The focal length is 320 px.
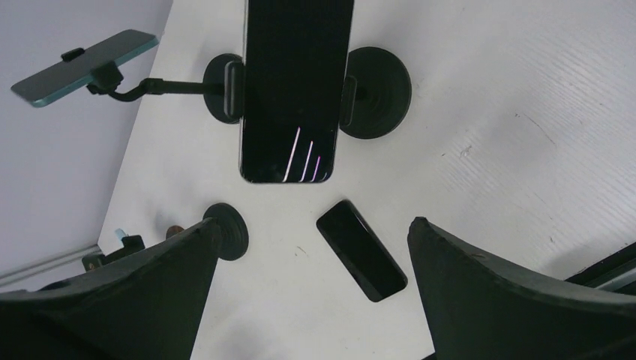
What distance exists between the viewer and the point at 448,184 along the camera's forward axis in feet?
1.255

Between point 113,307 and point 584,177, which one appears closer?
point 113,307

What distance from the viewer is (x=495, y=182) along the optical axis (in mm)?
354

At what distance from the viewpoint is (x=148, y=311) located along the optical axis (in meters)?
0.083

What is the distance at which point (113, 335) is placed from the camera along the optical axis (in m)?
0.069

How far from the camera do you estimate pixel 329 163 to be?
244 mm

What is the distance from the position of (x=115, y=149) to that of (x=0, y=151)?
0.204 m

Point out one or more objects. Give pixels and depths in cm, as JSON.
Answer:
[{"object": "phone stand", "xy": [379, 93], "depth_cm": 39.2}]

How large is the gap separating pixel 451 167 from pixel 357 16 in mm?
216

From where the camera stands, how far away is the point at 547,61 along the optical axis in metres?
0.306

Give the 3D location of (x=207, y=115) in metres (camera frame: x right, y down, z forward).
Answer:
(-0.202, -0.122, 0.588)

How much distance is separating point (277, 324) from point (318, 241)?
8.59 inches

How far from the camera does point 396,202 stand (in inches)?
16.69

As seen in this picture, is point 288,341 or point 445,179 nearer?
point 445,179

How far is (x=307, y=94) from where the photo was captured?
0.720 feet

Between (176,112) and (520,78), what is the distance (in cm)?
57.5

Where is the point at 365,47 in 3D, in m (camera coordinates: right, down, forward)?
(0.057, -0.165, 0.393)

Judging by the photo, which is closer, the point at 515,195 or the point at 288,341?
the point at 515,195
